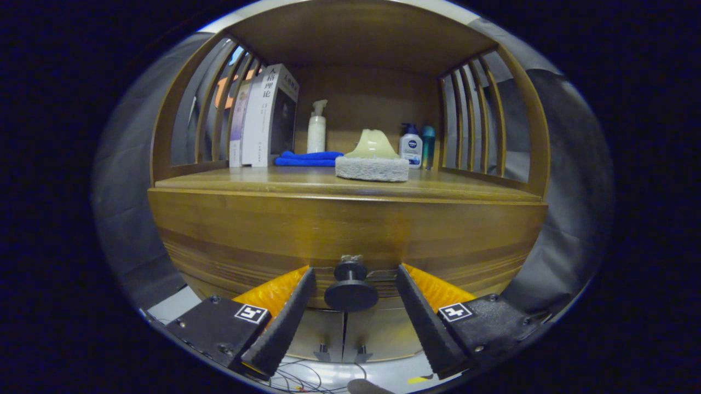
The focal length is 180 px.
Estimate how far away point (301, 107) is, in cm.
41.1
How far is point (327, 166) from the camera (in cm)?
31.2
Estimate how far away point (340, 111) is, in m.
0.421
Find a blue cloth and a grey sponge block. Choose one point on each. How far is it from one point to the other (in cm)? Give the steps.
Blue cloth: pixel (322, 159), depth ~ 32.4 cm
Grey sponge block: pixel (388, 170), depth ~ 15.0 cm
Difference in the image plane ~ 10.9 cm
Depth difference = 32.4 - 15.0 = 17.4 cm
Total distance = sqrt(difference in the image plane**2 + depth difference**2) = sqrt(10.9**2 + 17.4**2) = 20.5 cm
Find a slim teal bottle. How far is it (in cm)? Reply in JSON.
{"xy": [427, 132], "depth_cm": 42.1}
